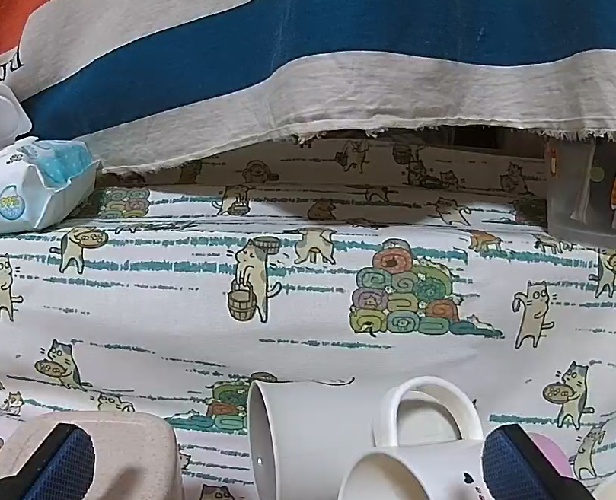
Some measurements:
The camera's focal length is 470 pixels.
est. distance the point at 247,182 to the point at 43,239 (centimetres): 20.4
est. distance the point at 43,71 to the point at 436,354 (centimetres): 41.1
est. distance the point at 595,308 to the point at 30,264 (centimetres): 43.0
